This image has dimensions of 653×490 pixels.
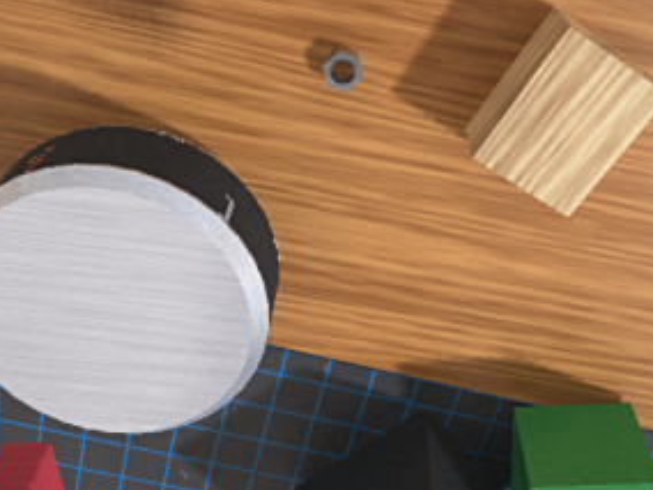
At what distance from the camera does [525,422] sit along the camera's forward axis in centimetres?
26.7

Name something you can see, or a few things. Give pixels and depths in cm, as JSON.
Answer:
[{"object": "block", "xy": [562, 113], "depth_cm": 20.5}, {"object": "nut", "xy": [343, 81], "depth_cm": 22.3}, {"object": "can", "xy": [116, 279], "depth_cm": 21.8}]

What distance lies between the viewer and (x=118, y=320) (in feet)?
0.736

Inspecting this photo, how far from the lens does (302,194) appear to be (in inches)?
9.58

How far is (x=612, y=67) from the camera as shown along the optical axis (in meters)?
0.198

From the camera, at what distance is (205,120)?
0.768 ft

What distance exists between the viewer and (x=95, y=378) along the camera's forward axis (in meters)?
0.234

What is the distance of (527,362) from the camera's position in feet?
0.879
